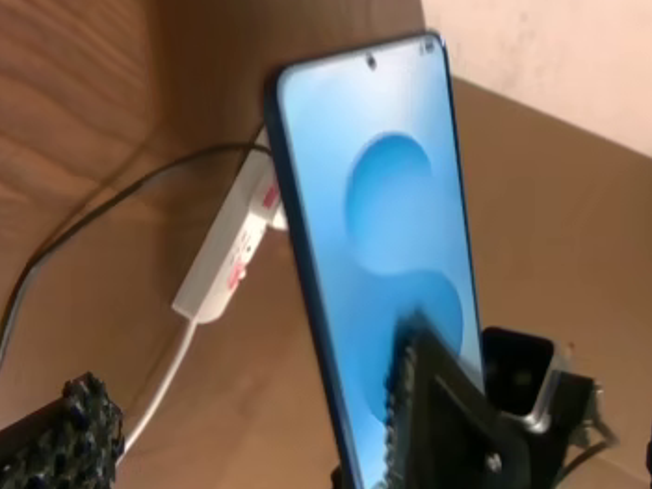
Query: How big is the sideways gap from the hand to the phone at (x=359, y=103), and which way?
Result: left 0.008 m
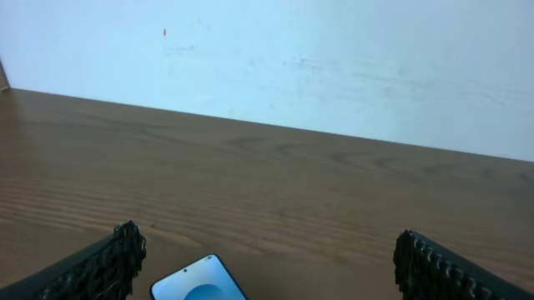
Query: How big is the sideways gap from the hand to the phone, and which way?
Result: left 0.066 m
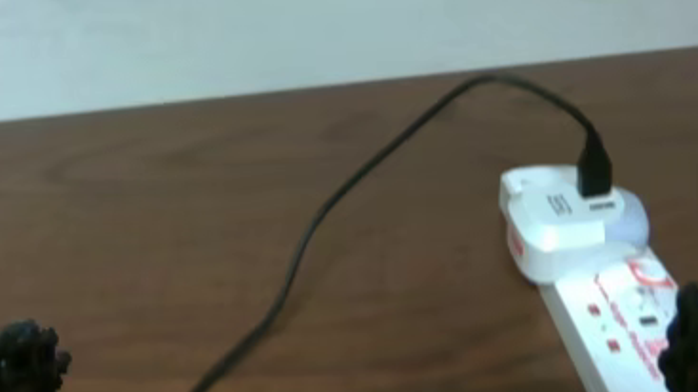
Query: How big is the sideways gap from the hand to the small narrow white power strip at (x=577, y=236), and which way?
Result: right 0.118 m
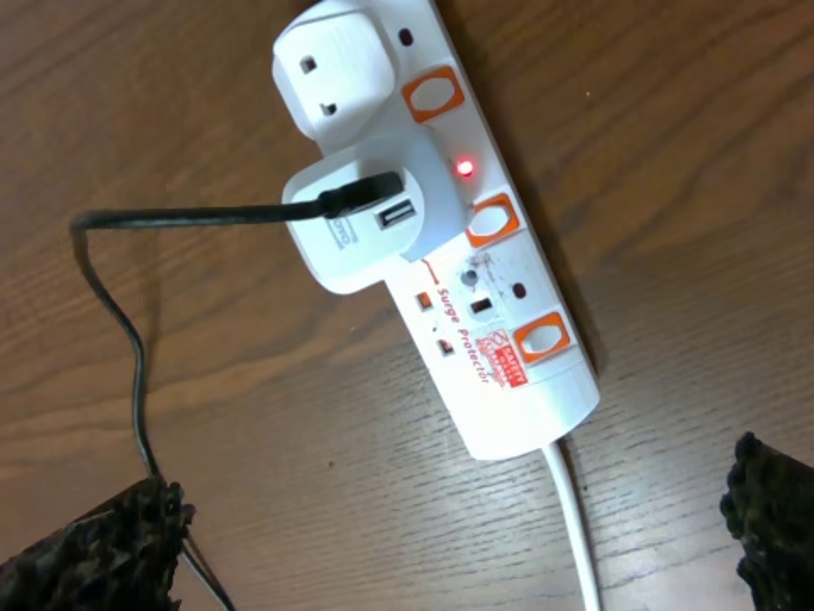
Query: How big is the sideways gap from the hand to the small narrow white power strip at (x=372, y=82), and which way?
Result: left 0.024 m
